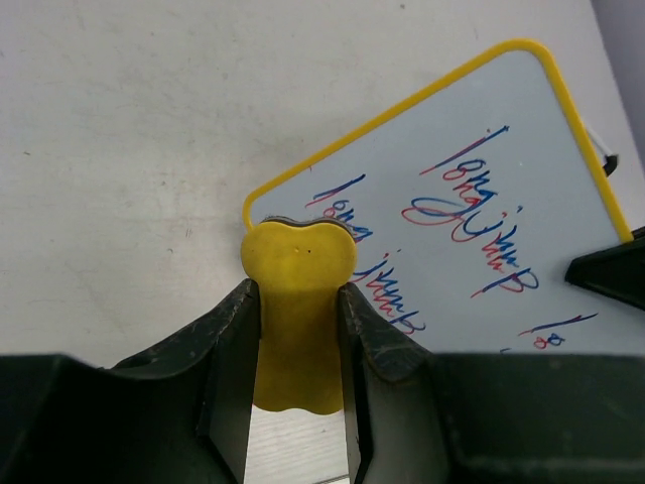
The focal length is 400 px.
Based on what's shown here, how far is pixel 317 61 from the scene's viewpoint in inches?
15.84

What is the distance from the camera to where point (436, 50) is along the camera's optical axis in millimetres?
472

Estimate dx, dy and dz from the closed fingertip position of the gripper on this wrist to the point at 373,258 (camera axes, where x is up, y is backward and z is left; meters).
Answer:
(0.009, -0.106, -0.043)

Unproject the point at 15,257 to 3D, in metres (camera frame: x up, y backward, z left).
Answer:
(-0.008, -0.267, 0.205)

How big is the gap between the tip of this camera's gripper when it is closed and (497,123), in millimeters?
147

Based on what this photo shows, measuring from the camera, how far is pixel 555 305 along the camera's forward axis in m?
0.234

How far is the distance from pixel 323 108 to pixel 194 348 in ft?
1.137

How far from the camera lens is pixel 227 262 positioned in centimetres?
32.0

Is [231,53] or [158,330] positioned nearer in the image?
[158,330]

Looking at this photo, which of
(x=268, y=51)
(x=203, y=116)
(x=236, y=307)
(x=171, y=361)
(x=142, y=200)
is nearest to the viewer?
(x=171, y=361)

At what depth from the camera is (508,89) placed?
0.676 feet

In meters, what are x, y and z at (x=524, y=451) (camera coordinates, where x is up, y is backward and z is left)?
(-0.015, -0.030, -0.016)

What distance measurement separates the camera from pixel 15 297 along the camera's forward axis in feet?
0.860

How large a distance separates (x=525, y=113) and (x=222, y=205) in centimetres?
22.8

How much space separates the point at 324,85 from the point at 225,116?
112 millimetres

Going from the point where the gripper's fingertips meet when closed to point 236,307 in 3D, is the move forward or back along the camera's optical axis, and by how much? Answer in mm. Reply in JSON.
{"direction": "back", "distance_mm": 36}

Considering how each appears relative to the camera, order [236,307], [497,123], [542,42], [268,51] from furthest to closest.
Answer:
[542,42] > [268,51] > [497,123] > [236,307]

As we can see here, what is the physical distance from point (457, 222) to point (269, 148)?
7.49 inches

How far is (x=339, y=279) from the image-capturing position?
0.134m

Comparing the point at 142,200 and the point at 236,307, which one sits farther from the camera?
the point at 142,200

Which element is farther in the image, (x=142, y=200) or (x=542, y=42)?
(x=542, y=42)

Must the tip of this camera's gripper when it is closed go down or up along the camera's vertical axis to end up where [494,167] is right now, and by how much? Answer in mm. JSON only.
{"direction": "up", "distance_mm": 60}

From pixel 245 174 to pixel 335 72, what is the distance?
157 millimetres

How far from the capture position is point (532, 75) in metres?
0.200

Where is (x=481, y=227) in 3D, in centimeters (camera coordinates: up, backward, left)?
(1.1, -23.3, -9.8)

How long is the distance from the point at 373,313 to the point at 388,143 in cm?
15.0

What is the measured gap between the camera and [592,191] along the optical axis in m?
0.209
